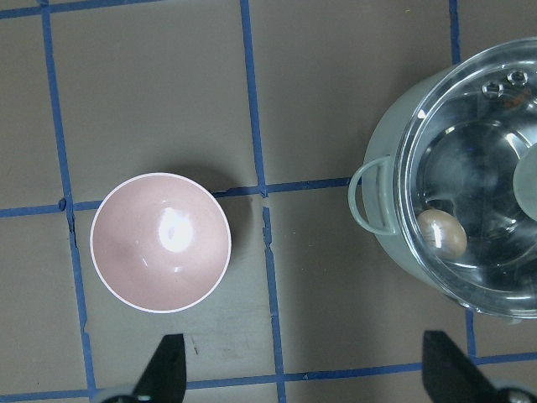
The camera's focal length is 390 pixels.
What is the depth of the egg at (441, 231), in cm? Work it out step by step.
Actual size ≈ 5.6 cm
Endpoints: (423, 211), (462, 253)
Size in pixels = √((462 − 423)² + (253 − 211)²) = 57 px
Distance = focal length × actual size ÷ size in pixels = 390 × 5.6 ÷ 57 = 38.3 cm
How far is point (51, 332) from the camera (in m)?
0.49
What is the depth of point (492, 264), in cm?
40.8
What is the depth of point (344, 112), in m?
0.46
